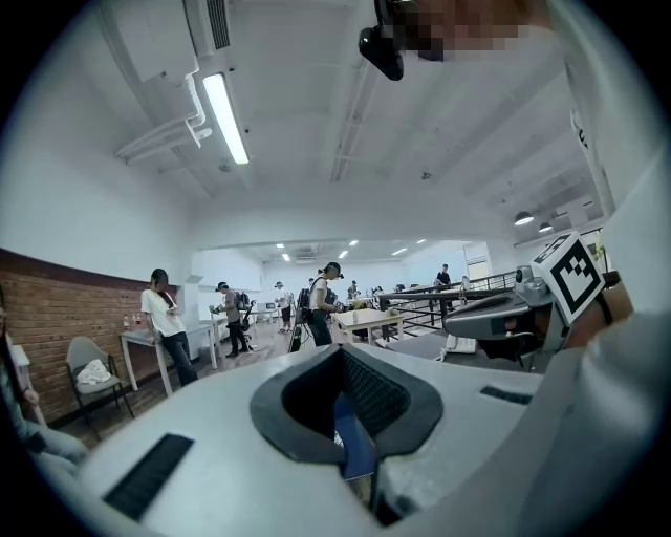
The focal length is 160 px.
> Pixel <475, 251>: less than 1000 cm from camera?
yes
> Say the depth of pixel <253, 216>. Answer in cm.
274.0 cm
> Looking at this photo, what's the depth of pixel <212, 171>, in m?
2.115 m
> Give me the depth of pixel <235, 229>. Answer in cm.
264.7 cm
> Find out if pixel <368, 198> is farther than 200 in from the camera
no
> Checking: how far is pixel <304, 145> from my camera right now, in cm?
218.5 cm
